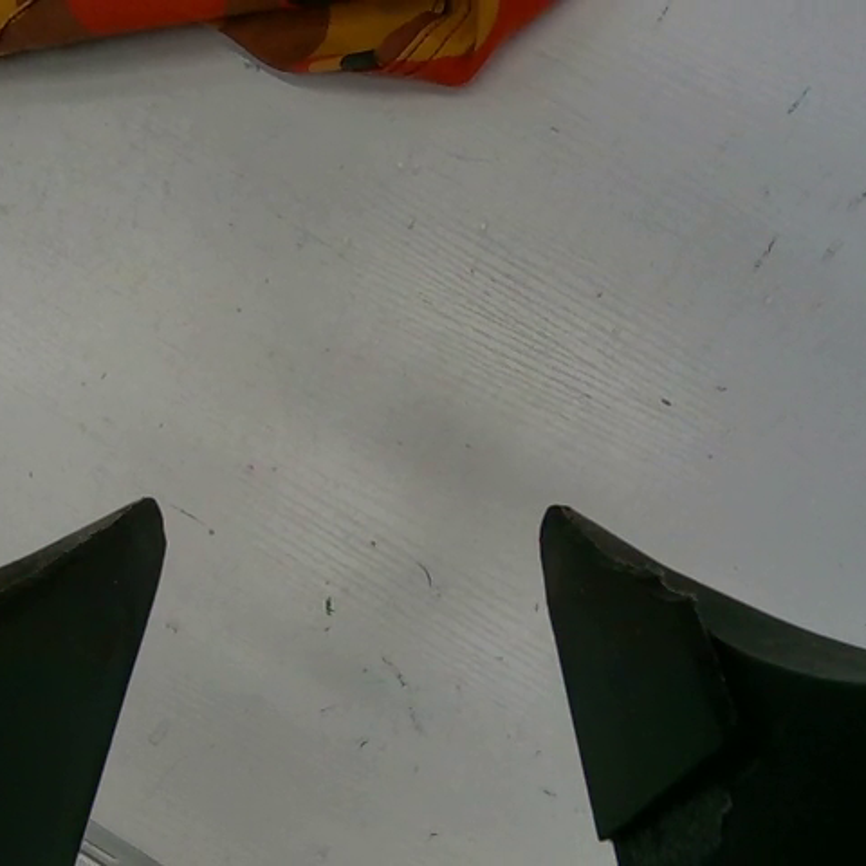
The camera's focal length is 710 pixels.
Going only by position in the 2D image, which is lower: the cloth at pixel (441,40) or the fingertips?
the fingertips

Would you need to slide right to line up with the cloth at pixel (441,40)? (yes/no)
yes

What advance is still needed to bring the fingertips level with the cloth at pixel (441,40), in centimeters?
22.0 centimeters

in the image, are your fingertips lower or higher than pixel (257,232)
lower

